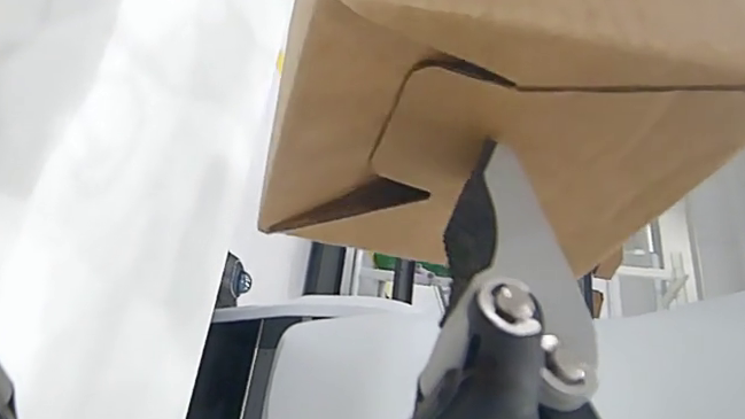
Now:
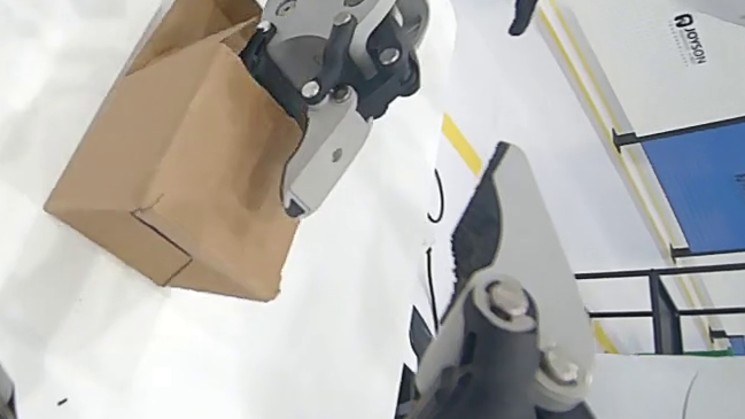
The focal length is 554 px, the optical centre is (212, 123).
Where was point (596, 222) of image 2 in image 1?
hidden
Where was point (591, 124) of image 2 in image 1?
hidden
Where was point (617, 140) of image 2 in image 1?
hidden
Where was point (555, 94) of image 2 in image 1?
hidden
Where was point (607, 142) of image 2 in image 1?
hidden
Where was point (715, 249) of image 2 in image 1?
hidden
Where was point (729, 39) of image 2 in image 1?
out of view
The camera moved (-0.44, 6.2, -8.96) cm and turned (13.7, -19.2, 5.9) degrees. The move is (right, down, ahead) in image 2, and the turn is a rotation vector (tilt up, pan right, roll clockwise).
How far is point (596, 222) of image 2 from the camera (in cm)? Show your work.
Same point in image 1: hidden, so can't triangulate
Estimated depth: about 285.2 cm
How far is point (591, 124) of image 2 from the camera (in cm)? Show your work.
Same point in image 1: hidden, so can't triangulate
Estimated depth: about 325.6 cm
